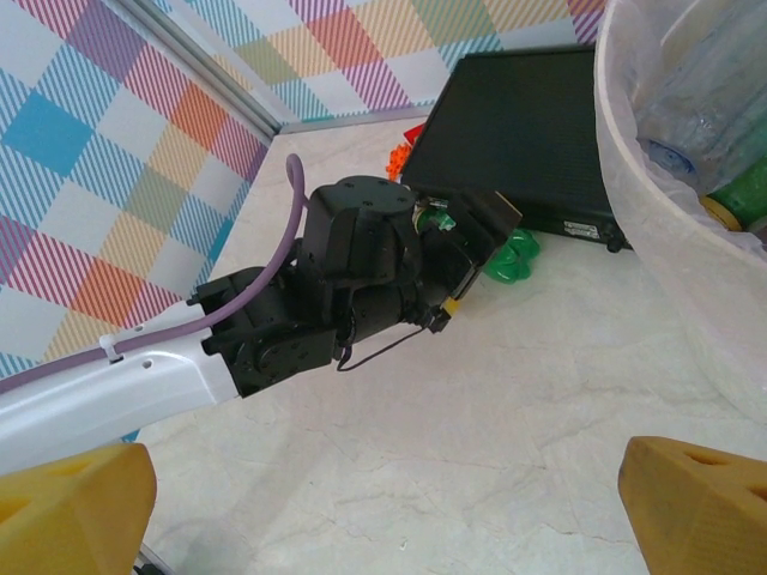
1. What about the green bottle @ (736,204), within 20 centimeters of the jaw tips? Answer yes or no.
No
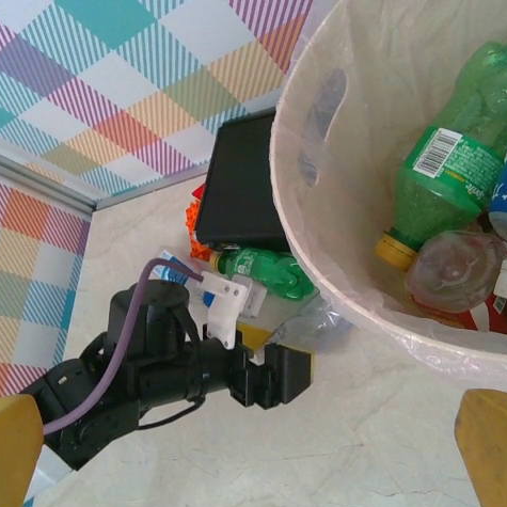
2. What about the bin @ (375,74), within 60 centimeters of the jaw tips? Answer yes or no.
Yes
